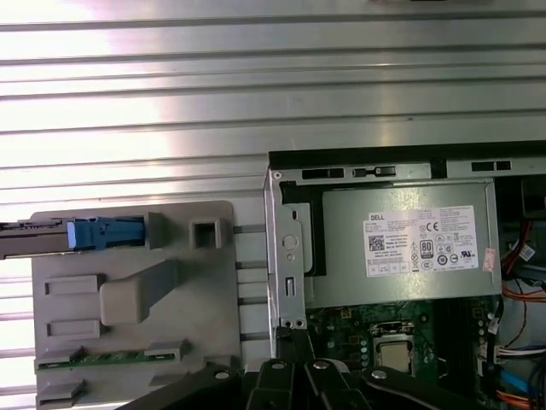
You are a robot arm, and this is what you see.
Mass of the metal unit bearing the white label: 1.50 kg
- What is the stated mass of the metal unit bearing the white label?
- 1.50 kg
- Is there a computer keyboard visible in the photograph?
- No
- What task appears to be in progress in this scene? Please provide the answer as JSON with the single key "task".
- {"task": "assembling or disassembling a desktop computer"}
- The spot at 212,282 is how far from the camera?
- Around 0.368 m
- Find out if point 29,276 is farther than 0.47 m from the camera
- No
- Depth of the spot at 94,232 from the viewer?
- Around 0.230 m
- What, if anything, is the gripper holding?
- Nothing visible
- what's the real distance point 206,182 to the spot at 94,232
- Around 0.161 m
